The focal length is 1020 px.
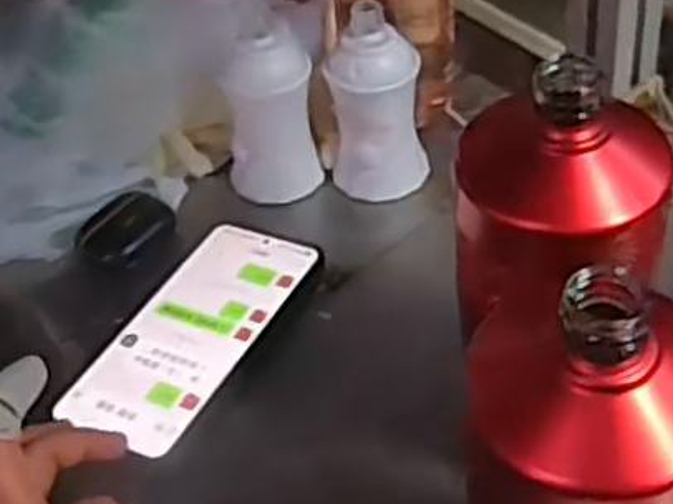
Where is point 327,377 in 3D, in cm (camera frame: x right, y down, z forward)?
(-0.5, 6.8, 55.5)

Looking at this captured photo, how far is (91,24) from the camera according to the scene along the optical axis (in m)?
0.634

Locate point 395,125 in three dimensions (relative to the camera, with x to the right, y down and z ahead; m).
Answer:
(0.035, -0.075, 0.604)

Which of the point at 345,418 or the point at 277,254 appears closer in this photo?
the point at 345,418

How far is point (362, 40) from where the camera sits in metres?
0.583

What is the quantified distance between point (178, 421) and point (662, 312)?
0.896 ft

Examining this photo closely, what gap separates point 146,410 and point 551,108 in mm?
272

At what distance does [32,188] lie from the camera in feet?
2.112

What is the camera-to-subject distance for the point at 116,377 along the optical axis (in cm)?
54.7

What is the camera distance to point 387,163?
61.3 centimetres

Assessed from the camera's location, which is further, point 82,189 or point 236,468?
point 82,189

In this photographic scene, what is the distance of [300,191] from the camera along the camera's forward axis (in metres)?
0.650

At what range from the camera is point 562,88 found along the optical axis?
36.2cm

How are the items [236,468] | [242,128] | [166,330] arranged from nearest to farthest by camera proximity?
[236,468], [166,330], [242,128]

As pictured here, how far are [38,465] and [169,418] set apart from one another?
8.5cm

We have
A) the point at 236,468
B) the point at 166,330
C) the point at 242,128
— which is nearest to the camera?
the point at 236,468

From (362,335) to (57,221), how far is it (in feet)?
0.673

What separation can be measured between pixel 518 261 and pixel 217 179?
1.068ft

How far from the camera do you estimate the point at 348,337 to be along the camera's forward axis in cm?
57.5

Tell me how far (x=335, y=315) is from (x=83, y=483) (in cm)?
16.7

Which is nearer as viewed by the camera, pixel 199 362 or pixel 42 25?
pixel 199 362

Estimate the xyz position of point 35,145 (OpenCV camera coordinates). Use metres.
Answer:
(-0.193, -0.069, 0.666)

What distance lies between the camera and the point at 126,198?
631 millimetres
